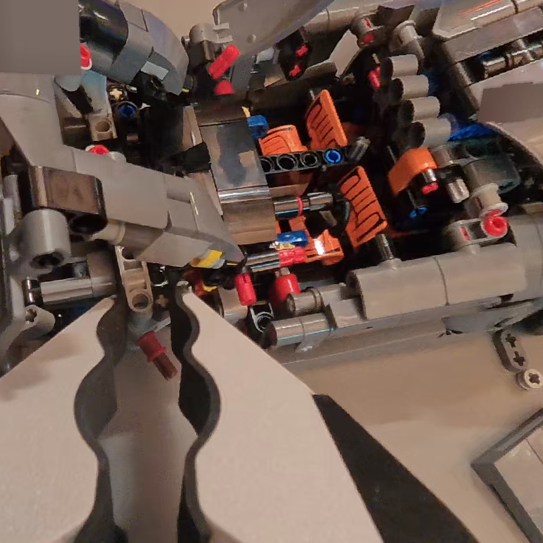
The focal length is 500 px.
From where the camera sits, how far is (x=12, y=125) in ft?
0.354

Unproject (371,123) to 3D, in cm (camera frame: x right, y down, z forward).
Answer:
(2.8, -4.5, 18.3)

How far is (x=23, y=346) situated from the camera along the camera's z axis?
0.122 m

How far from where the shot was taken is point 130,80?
0.515 feet

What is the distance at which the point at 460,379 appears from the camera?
0.204 m

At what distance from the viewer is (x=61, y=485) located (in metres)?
0.066

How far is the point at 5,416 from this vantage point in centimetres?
7.7

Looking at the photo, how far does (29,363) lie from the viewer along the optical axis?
0.300 ft

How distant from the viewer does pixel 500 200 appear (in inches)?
6.48

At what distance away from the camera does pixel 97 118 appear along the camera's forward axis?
166 millimetres
